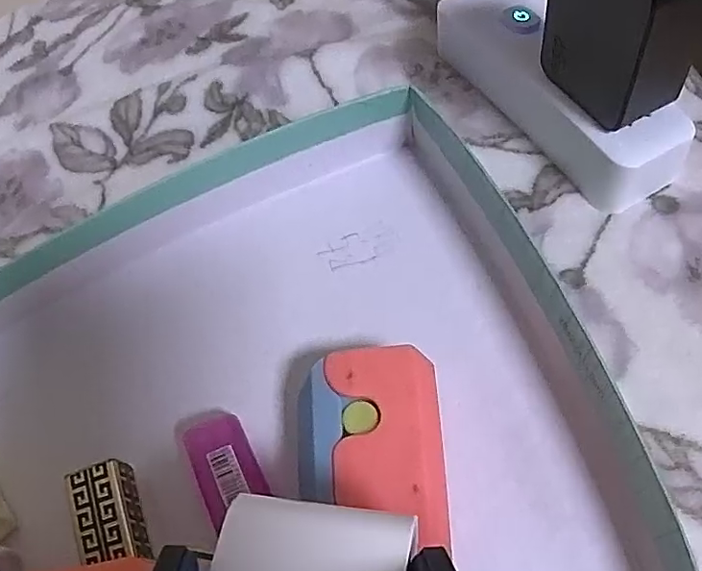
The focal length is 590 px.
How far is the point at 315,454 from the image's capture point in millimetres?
160

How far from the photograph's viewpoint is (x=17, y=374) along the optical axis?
0.21 meters

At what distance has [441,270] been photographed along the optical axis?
0.673ft

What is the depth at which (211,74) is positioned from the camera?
0.27 meters

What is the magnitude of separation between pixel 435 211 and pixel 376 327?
0.169 ft

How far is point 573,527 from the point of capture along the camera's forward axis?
6.25 inches

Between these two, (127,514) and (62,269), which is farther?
(62,269)

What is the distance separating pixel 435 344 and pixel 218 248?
0.292 feet

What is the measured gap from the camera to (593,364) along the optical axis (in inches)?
6.20

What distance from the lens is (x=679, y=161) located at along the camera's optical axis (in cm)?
20.5

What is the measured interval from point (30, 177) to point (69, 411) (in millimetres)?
133

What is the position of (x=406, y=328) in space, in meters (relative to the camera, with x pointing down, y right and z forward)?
(0.014, 0.018, 0.196)

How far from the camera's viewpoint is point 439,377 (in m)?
0.19

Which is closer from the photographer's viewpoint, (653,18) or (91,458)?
(653,18)

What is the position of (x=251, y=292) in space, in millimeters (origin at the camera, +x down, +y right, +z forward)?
(2, -35, 210)

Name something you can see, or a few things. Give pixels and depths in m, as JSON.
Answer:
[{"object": "orange-and-blue case", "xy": [387, 435], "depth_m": 0.159}, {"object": "teal-rimmed tray", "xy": [488, 190], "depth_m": 0.190}]

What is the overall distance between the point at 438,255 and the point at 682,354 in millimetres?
93

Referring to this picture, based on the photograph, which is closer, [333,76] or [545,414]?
[545,414]
